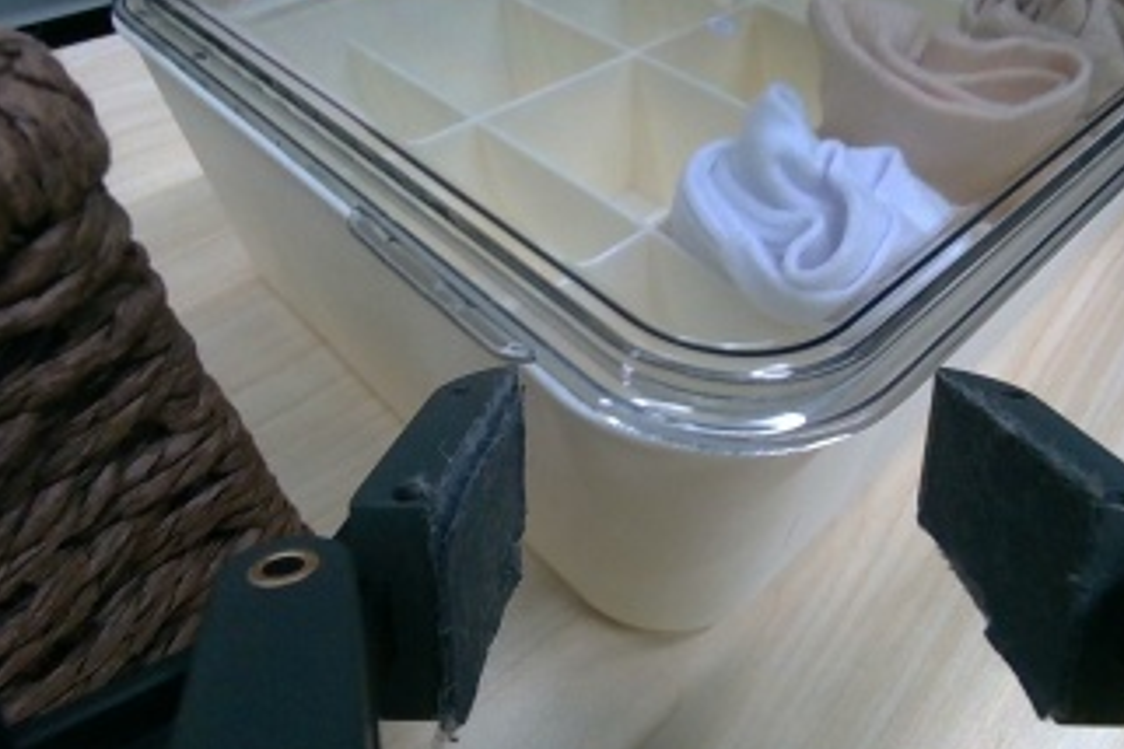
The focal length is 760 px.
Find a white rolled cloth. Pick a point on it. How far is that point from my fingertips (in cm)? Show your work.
Where the fingertips would meet: pixel (723, 425), depth ≈ 11.4 cm
White rolled cloth: pixel (800, 218), depth ≈ 14.6 cm
Ahead = object depth − fingertip depth = 14.6 − 11.4 = 3.2 cm
Right of the fingertips ≈ 1.8 cm
Down from the fingertips ≈ -3.7 cm
Total distance = √(ahead² + right² + down²) = √(3.2² + 1.8² + (-3.7)²) = 5.2 cm
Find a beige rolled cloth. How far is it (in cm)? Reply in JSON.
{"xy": [947, 85], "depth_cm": 17.6}
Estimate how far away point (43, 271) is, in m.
0.062
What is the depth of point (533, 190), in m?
0.201
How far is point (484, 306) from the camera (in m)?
0.117
